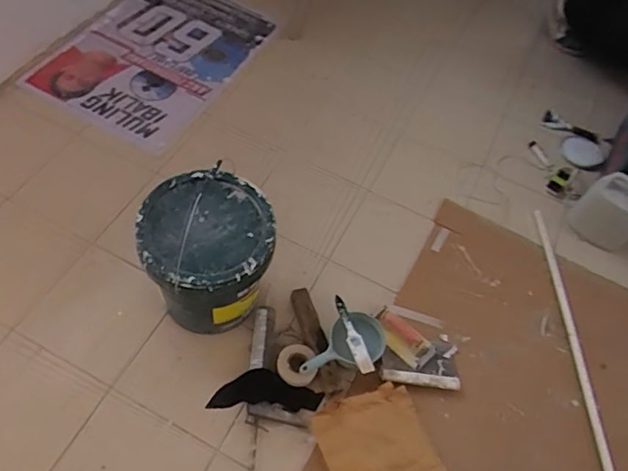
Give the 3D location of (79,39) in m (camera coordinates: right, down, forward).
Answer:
(-0.980, -0.817, 2.189)

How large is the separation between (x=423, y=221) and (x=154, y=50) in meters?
1.314

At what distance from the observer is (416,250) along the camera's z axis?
173.1 cm

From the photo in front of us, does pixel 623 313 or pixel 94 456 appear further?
pixel 623 313

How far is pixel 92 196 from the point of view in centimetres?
172.3

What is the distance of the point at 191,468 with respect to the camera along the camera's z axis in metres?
1.248

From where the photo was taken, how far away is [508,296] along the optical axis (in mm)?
1606

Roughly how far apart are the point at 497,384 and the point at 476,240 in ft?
1.563

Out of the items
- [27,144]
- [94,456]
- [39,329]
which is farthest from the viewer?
[27,144]

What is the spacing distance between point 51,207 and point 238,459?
101.9cm

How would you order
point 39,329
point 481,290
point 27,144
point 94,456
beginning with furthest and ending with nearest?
point 27,144
point 481,290
point 39,329
point 94,456

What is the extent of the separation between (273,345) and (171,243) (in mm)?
418

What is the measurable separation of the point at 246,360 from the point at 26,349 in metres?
0.572

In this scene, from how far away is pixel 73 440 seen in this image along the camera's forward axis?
1.266 m

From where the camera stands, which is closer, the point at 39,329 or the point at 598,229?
the point at 39,329

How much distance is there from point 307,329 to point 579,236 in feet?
3.145

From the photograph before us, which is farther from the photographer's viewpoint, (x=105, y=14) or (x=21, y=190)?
(x=105, y=14)

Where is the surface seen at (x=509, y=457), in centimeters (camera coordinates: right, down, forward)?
(50.6, 57.6, 138.7)

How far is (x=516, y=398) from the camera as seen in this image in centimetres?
144.7

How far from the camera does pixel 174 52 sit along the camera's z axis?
218.2 centimetres

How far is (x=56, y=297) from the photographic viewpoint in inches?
58.15

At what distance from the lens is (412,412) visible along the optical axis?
135.1 cm

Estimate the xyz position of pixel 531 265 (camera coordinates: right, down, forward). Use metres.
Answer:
(0.687, 0.094, 1.692)
